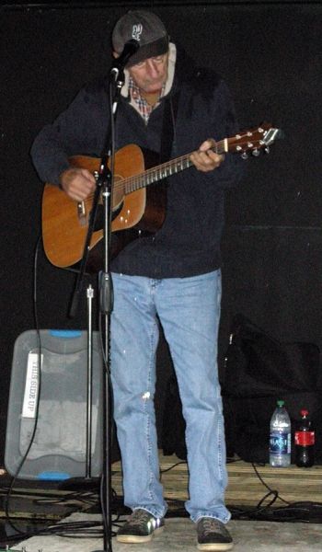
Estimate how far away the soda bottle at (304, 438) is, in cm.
730.0
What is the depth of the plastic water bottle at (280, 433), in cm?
728.7
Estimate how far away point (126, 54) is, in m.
4.34
